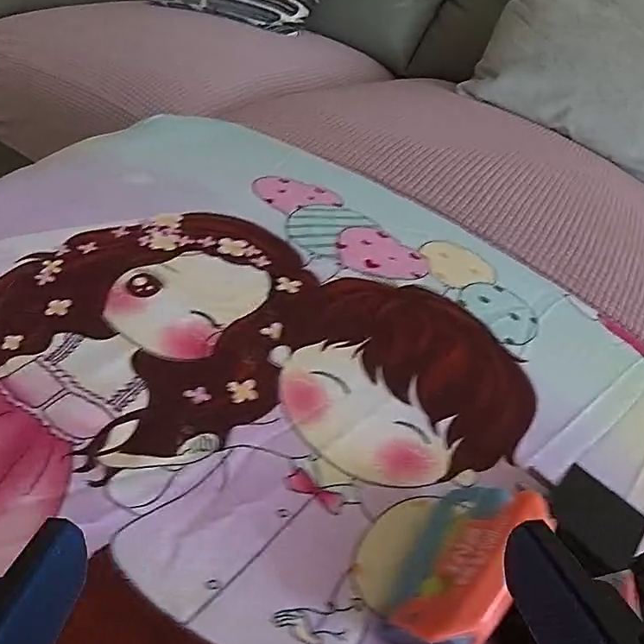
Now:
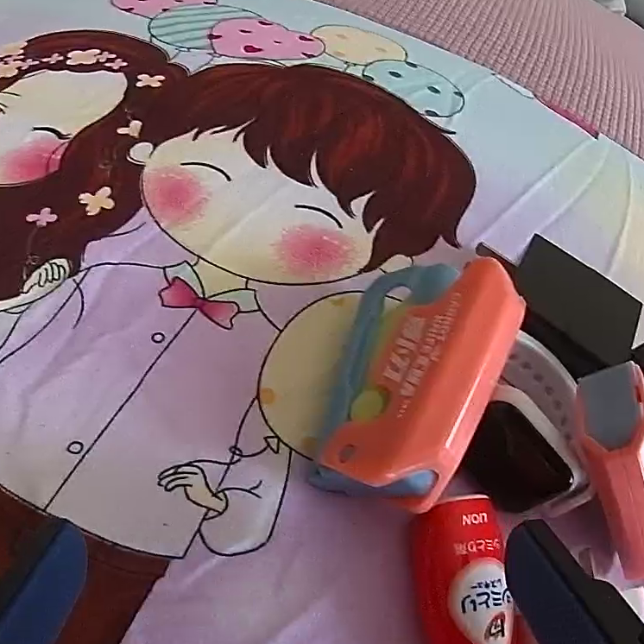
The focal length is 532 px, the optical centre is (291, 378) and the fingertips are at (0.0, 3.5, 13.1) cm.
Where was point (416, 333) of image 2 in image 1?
[473, 540]
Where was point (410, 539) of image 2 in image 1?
out of view
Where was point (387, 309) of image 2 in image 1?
[454, 517]
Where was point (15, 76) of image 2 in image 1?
[173, 251]
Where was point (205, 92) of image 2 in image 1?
[332, 305]
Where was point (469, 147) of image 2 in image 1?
[534, 375]
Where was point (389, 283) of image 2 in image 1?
[458, 497]
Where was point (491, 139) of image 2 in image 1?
[554, 367]
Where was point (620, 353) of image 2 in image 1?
[624, 560]
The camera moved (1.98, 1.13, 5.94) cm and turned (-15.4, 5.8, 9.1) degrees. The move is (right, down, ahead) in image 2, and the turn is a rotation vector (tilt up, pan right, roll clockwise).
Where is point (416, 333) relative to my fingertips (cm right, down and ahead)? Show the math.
Match in image 1: (473, 540)
Lens distortion: too large to triangulate
Depth by eye ≈ 13.9 cm
Right of the camera = (x - centre x) * depth / focal length = (416 - 291) * 13.9 / 532 = 3.3 cm
Down from the camera = (y - centre y) * depth / focal length = (333 - 378) * 13.9 / 532 = -1.2 cm
Offset = (right, down, depth) - fingertips = (3.3, -1.2, 13.9) - (0.0, 3.5, 13.1) = (3.3, -4.7, 0.8) cm
Would closing now pinch that exact spot? no
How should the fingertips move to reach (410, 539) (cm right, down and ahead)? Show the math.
Match in image 1: out of view, so can't triangulate
Depth by eye ≈ 14.3 cm
Right of the camera ≈ 3.3 cm
Down from the camera ≈ 4.6 cm
Offset = (right, down, depth) - fingertips = (3.3, 4.6, 14.3) - (0.0, 3.5, 13.1) = (3.3, 1.1, 1.2) cm
Would closing now pinch that exact spot? maybe
